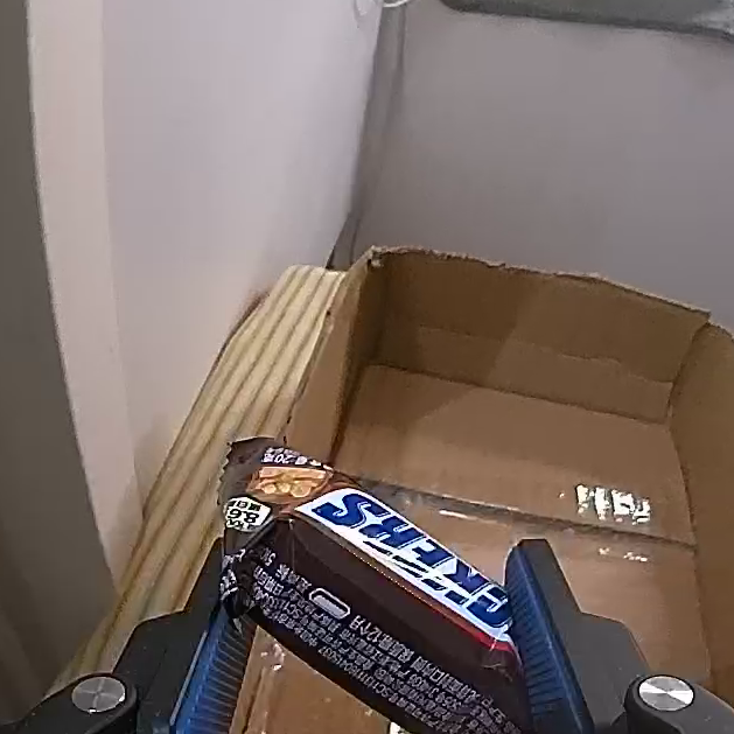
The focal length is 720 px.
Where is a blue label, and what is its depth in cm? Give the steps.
Position in the image: (352, 515)
Edges: (323, 496), (509, 621)
Apparent size = sqrt((509 - 323)^2 + (621 - 496)^2) = 224 px
True size: about 3.4 cm
Distance = focal length * true size / apparent size = 720 * 3.4 / 224 = 10.9 cm
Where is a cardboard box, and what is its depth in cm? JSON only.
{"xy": [509, 404], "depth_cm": 32.1}
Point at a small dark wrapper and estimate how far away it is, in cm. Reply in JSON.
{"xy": [321, 563], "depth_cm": 9.9}
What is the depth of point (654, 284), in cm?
82.4
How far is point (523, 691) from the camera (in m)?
0.095
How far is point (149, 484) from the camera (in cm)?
26.0
